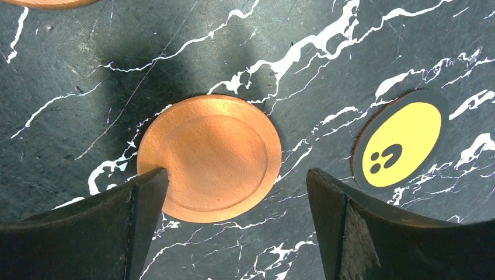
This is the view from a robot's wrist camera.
Side to side, the width of the orange coaster at (210, 139) is about 7.3 centimeters.
The image puts the ringed coaster at (401, 136) at a depth of 19.4 centimeters.
